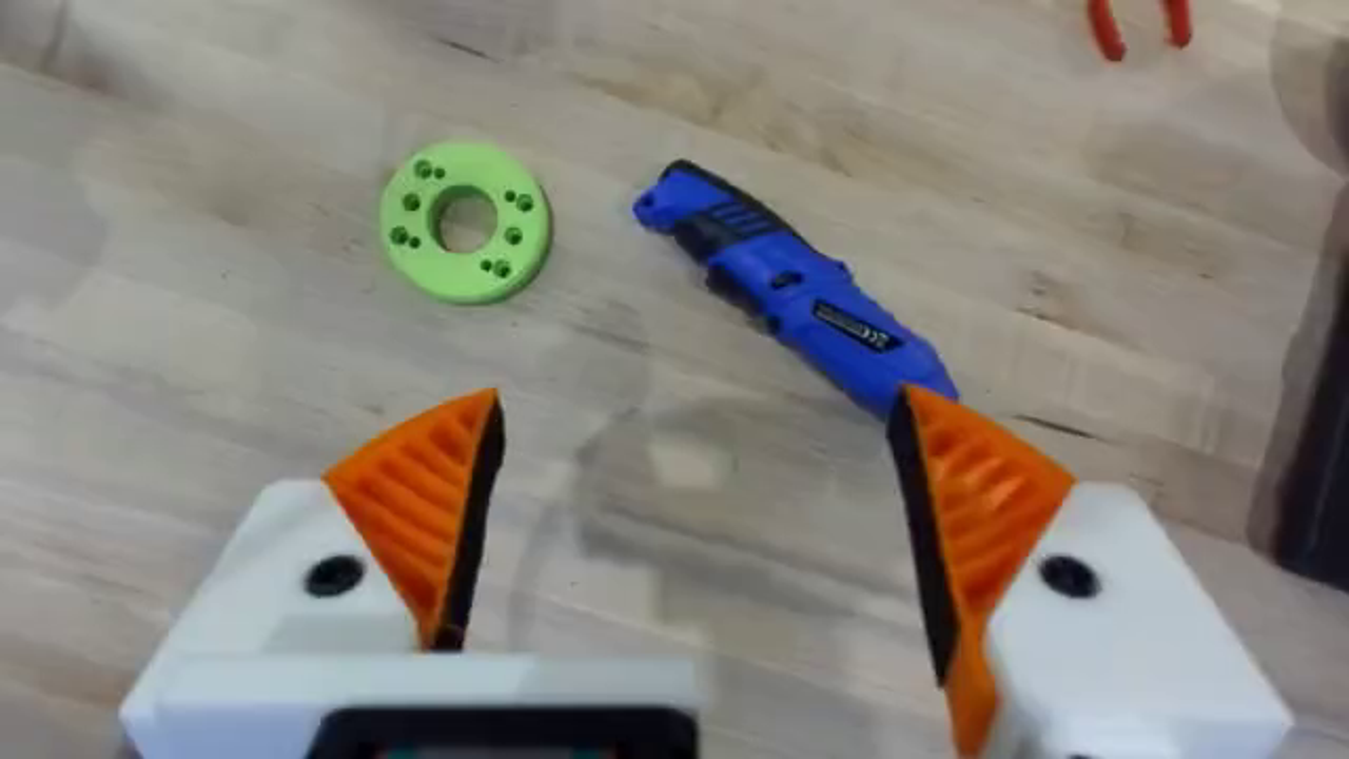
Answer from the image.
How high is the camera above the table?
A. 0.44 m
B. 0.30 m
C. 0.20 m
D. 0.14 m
A
